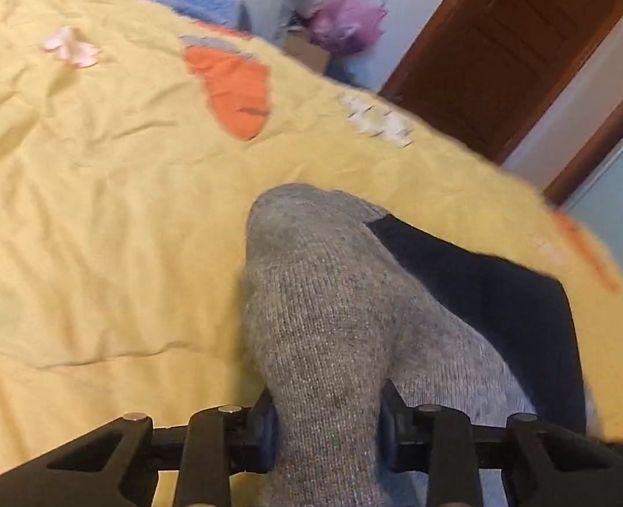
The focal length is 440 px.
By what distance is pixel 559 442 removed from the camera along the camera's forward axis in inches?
2.97

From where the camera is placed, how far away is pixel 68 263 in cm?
18.9

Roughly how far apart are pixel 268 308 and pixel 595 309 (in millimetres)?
499

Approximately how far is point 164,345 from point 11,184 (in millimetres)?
127

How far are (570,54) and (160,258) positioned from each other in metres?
2.589

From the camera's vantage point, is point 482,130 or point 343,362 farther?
point 482,130

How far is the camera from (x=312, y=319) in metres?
0.136

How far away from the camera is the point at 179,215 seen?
0.249m

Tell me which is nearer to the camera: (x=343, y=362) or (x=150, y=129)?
(x=343, y=362)

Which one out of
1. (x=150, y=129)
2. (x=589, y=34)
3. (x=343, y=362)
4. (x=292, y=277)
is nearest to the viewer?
(x=343, y=362)

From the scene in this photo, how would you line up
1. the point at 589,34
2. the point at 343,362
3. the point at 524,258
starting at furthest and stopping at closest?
the point at 589,34
the point at 524,258
the point at 343,362

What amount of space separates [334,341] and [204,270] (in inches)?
4.78

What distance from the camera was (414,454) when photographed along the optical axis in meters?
0.091

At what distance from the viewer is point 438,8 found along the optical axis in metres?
1.893

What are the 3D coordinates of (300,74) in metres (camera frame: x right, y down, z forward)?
(-0.014, -0.207, 0.476)

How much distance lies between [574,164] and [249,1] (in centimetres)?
126.1

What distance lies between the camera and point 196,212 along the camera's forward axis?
10.16 inches

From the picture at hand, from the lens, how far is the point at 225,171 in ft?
0.973

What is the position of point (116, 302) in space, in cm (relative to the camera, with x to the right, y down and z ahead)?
(-9.2, 2.2, 19.1)

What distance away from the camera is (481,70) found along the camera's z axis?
6.786ft

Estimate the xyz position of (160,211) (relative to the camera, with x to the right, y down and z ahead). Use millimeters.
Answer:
(-88, -25, 243)

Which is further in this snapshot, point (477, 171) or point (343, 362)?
point (477, 171)

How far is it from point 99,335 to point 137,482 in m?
0.119
